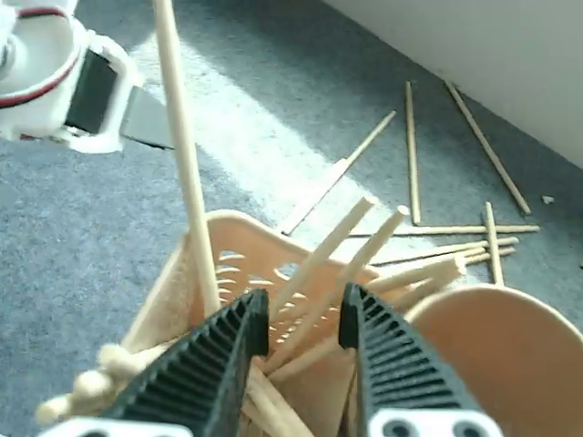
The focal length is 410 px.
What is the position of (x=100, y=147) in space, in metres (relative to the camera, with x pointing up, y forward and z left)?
(0.036, 0.203, 0.099)

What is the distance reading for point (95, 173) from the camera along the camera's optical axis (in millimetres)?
359

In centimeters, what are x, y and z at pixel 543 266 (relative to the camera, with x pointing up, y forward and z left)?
(-3.8, 33.6, -19.7)

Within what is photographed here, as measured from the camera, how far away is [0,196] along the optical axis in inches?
13.57

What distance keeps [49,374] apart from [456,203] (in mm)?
339

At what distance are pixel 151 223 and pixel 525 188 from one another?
32.9 centimetres

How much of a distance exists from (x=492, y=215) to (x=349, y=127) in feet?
0.501

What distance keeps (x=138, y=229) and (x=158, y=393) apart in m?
0.273

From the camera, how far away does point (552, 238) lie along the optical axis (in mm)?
350

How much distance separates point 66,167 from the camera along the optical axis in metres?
0.361

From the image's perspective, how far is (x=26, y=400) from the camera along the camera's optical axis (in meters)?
0.270

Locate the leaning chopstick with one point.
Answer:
(181, 137)

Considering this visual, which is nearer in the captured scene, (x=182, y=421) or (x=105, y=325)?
(x=182, y=421)

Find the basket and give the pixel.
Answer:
[232,228]

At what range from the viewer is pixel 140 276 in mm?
315

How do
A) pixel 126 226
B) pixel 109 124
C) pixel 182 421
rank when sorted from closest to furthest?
1. pixel 182 421
2. pixel 109 124
3. pixel 126 226

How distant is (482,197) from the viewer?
36.6 centimetres

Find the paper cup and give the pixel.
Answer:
(500,355)

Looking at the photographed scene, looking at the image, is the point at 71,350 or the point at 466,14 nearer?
the point at 71,350

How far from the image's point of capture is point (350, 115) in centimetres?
40.7
